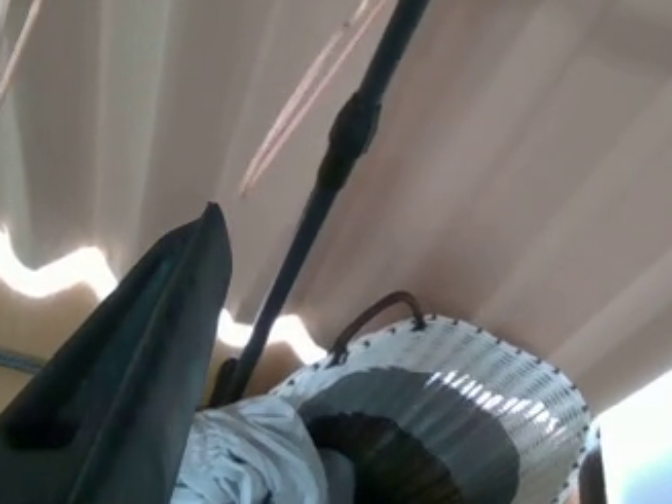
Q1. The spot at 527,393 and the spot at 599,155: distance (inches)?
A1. around 14.0 in

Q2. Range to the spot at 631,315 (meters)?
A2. around 1.096 m

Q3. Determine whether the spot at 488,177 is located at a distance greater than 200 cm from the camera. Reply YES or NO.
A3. NO

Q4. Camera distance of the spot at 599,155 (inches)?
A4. around 35.2 in

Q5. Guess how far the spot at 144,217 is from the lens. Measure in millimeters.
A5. around 1078 mm

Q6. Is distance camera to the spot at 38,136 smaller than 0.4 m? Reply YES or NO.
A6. NO

